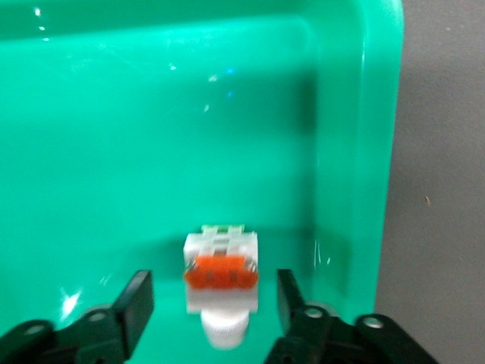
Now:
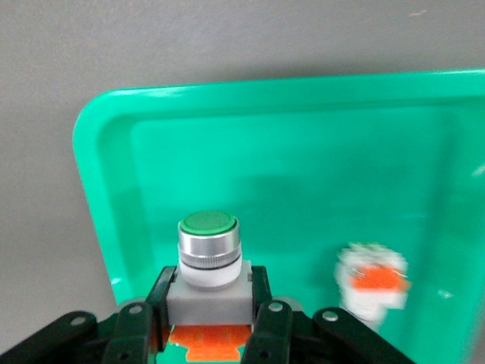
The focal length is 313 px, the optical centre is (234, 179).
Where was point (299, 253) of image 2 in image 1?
[144, 244]
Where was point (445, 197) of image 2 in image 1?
[321, 156]
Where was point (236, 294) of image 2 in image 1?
moved
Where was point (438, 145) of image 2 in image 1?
[299, 77]
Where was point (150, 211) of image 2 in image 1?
out of view
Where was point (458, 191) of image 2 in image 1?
[330, 143]
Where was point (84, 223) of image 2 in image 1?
out of view
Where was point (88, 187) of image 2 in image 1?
out of view
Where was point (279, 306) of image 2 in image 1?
on the gripper
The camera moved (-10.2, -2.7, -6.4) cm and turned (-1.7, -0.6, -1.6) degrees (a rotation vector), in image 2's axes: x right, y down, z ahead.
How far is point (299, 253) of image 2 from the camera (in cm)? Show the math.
Same point in image 1: (144, 244)
Lens distortion: small
Without the rotation = (144, 244) rotated by (1.7, 0.6, 1.6) degrees = (146, 232)
Shift in x = 146 − 299 = -153 px
Pixels from centre = 146 − 234 = -88 px
Depth = (focal length × move right − pixels from centre × move ahead) ÷ shift = (313 × (-10.2) − (-88) × (-6.4)) ÷ (-153) = (-3192.6 − 563.2) ÷ (-153) = -3755.8 ÷ (-153) = 24.5 cm
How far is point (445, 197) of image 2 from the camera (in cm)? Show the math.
Same point in image 1: (321, 156)
Lens distortion: small
Without the rotation = (321, 156) rotated by (1.7, 0.6, 1.6) degrees = (326, 149)
Shift in x = 326 − 445 = -119 px
Pixels from centre = 326 − 234 = 92 px
Depth = (focal length × move right − pixels from centre × move ahead) ÷ shift = (313 × (-10.2) − 92 × (-6.4)) ÷ (-119) = (-3192.6 − (-588.8)) ÷ (-119) = -2603.8 ÷ (-119) = 21.9 cm
